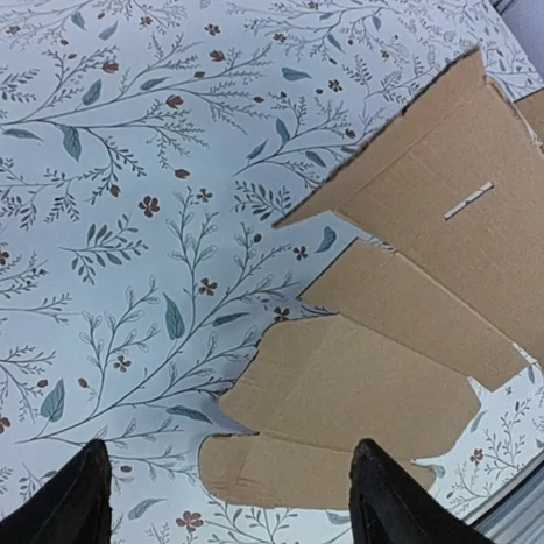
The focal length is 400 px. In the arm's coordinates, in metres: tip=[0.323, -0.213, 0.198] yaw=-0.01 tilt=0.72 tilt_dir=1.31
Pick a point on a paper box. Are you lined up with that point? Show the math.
Paper box: pixel (488, 203)
Spot straight below the gripper: (174, 396)
Error right in the picture ≈ 0.131 m
Error up in the picture ≈ 0.093 m
Picture right, in the arm's axes = (cos(yaw), sin(yaw)) = (cos(-0.01), sin(-0.01)) = (1.000, -0.010)
Picture up, in the arm's axes = (-sin(yaw), cos(yaw)) = (0.010, 1.000)
Move = error right · picture right + error up · picture up = 0.131 · (1.000, -0.010) + 0.093 · (0.010, 1.000) = (0.132, 0.092) m
Goal = tip + move = (0.323, -0.213) + (0.132, 0.092) = (0.455, -0.121) m
Distance to move = √(0.132² + 0.092²) = 0.161 m
Lined up (within 0.02 m)? 0.161 ≥ 0.02, so no
